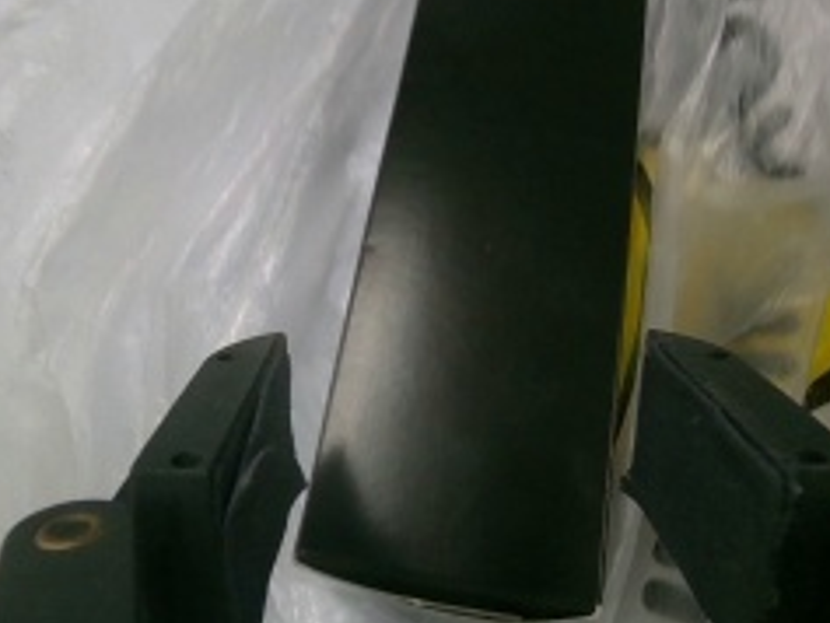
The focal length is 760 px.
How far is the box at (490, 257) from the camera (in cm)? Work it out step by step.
Real size ≈ 4.6 cm
Edges: (364, 239), (624, 277)
Size in pixels = √((624 − 364)² + (277 − 239)²) = 263 px
Distance = focal length × real size ÷ size in pixels = 760 × 4.6 ÷ 263 = 13.3 cm
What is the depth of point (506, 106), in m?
0.147
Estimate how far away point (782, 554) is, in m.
0.068
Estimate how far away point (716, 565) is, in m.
0.079
